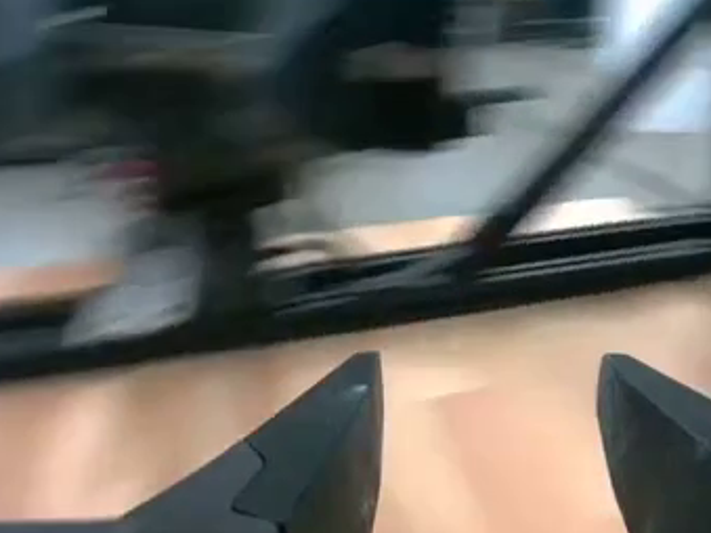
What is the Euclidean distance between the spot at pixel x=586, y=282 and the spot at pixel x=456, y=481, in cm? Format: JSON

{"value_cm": 22.4}

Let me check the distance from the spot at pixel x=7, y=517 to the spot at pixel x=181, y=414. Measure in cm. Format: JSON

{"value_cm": 9.4}

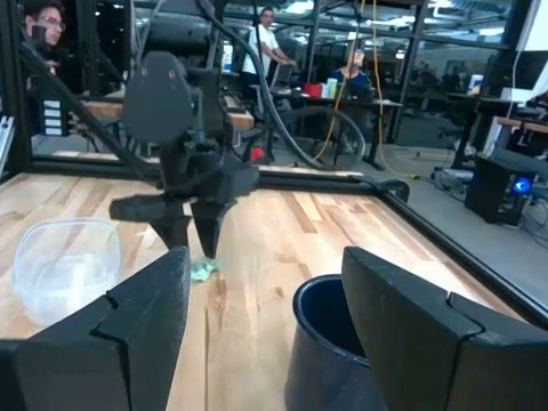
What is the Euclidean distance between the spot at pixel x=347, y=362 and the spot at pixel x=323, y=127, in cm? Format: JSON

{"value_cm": 425.9}

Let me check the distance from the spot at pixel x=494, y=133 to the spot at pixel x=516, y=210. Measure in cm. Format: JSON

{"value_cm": 101.9}

